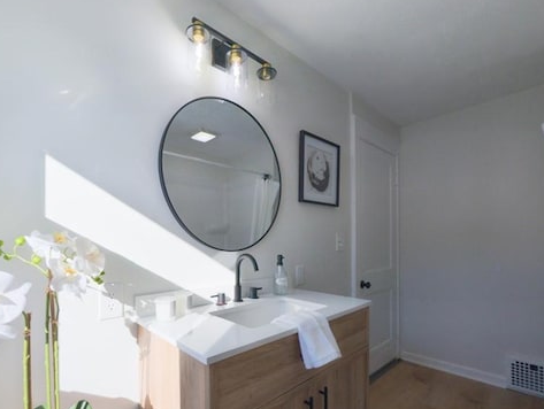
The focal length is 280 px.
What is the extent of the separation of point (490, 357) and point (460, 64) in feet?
7.56

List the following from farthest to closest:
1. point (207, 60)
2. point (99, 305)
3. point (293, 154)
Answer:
point (293, 154) → point (207, 60) → point (99, 305)

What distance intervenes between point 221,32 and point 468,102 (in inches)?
88.5

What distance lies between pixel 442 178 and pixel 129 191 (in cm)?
275

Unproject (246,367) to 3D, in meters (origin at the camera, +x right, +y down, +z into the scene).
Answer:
(-0.08, 0.50, 0.81)

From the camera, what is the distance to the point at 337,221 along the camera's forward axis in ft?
7.09

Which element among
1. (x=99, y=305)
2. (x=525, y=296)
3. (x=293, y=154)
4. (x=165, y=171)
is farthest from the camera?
(x=525, y=296)

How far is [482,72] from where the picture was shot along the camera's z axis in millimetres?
2246

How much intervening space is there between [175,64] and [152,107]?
24cm

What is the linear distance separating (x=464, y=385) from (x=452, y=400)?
32cm

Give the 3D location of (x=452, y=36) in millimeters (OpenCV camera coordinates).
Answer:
(1013, -948, 1849)

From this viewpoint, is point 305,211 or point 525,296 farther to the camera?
point 525,296

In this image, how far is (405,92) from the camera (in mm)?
2461

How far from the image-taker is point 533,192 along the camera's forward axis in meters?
2.42

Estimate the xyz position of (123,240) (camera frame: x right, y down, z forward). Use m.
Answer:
(-0.57, 0.14, 1.00)

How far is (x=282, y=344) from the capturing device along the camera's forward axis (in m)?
0.92

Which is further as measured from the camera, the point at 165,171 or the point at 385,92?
the point at 385,92

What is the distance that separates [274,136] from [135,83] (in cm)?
81

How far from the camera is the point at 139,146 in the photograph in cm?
110

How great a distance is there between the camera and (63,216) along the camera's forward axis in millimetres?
872

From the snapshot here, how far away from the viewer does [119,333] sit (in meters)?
0.93

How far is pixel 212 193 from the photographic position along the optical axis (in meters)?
1.34
